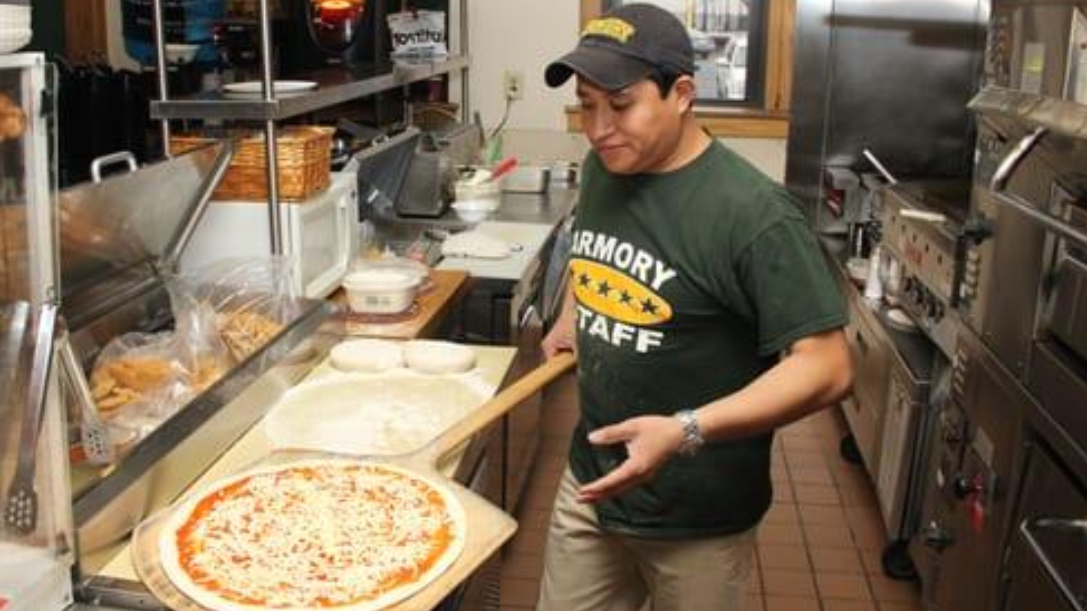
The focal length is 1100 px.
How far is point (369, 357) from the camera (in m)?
2.42
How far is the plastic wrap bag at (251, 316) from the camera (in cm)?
246.7
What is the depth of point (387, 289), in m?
2.71
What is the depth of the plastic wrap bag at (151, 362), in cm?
213.9
